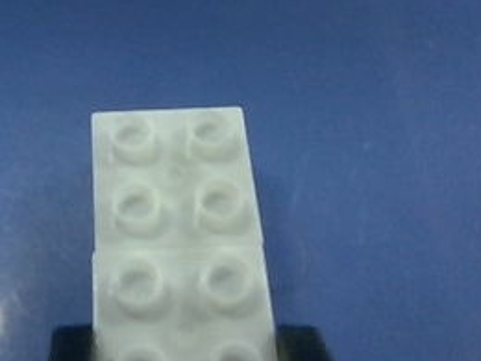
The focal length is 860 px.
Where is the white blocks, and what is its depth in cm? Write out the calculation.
Position in the image: (178, 258)
Opposite edges: (93, 283), (267, 277)
Size in pixels = √((267 - 93)² + (283 - 277)²) = 174 px
Physical size ≈ 3.2 cm
Distance from the camera = focal length · physical size / size in pixels = 860 · 3.2 / 174 = 15.8 cm
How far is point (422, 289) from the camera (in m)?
0.179
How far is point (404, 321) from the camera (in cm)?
17.5
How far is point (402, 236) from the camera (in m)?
0.186
